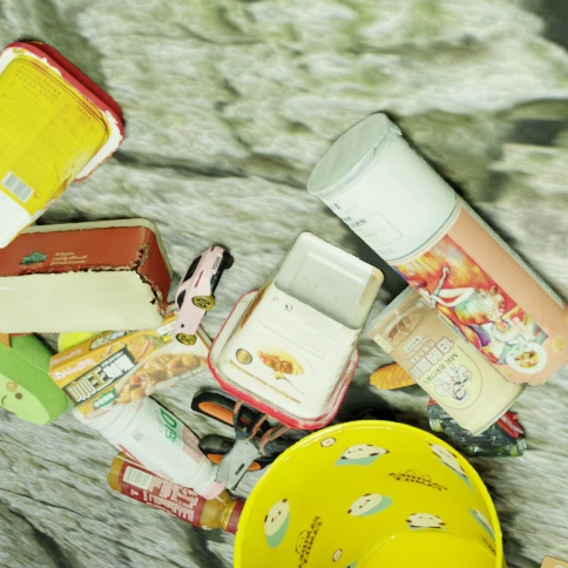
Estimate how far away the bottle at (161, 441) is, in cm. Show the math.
Endpoints: (109, 409), (220, 494)
Real size ≈ 15.8 cm
Size in the image = √((220 − 109)² + (494 − 409)²) = 140 px
Focal length ≈ 1080 px
Depth = focal length × real size ÷ size in the image = 1080 × 15.8 ÷ 140 = 121.9 cm
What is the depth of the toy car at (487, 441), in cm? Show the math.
Endpoints: (429, 425), (525, 438)
Real size ≈ 8.1 cm
Size in the image = √((525 − 429)² + (438 − 425)²) = 97 px
Depth = focal length × real size ÷ size in the image = 1080 × 8.1 ÷ 97 = 90.2 cm
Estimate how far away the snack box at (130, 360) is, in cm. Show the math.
Endpoints: (58, 386), (201, 329)
Real size ≈ 15.2 cm
Size in the image = √((201 − 58)² + (386 − 329)²) = 154 px
Depth = focal length × real size ÷ size in the image = 1080 × 15.2 ÷ 154 = 106.6 cm
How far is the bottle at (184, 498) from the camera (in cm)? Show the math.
Endpoints: (108, 472), (238, 520)
Real size ≈ 16.8 cm
Size in the image = √((238 − 108)² + (520 − 472)²) = 139 px
Depth = focal length × real size ÷ size in the image = 1080 × 16.8 ÷ 139 = 130.5 cm
